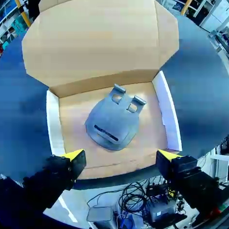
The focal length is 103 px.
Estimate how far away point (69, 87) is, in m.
0.154
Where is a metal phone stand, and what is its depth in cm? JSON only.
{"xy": [110, 125], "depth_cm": 15.3}
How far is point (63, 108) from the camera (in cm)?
16.9
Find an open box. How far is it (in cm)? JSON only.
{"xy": [169, 114], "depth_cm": 15.4}
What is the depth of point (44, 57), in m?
0.102
